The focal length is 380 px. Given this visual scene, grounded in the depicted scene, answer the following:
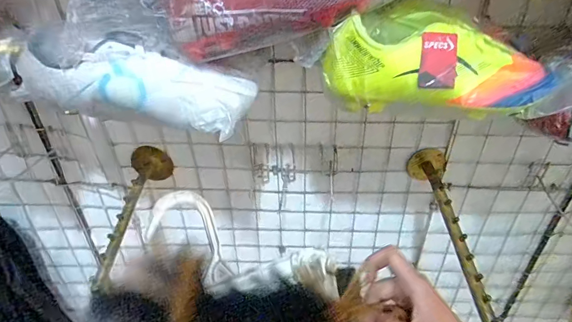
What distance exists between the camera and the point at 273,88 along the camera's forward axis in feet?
1.99

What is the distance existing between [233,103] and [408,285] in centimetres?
25.7

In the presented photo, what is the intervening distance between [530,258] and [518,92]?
22.72 inches

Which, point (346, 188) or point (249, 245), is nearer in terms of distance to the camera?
point (346, 188)

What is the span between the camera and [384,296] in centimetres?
37.0

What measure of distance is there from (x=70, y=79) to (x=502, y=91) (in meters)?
0.46

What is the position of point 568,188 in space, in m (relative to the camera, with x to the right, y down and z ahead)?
(0.535, 0.052, 0.689)

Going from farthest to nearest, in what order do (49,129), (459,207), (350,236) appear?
1. (350,236)
2. (459,207)
3. (49,129)

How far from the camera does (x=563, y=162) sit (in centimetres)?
64.2

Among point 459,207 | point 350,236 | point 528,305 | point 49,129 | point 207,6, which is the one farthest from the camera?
point 528,305

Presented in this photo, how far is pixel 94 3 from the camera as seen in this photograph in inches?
15.12

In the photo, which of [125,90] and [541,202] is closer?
[125,90]

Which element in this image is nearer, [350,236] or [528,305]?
[350,236]

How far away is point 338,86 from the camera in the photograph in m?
0.40

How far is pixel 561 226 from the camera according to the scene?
73.8 cm

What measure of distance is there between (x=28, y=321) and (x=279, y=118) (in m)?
0.61

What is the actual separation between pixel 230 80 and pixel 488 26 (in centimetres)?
33.7

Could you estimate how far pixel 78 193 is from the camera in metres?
0.77

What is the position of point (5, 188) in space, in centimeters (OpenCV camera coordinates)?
(-54.4, 5.3, 76.8)

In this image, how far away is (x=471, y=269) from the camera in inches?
20.30

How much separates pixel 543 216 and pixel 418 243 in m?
0.25

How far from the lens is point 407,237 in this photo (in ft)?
2.59

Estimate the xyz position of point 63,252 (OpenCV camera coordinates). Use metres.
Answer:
(-0.491, 0.202, 0.868)
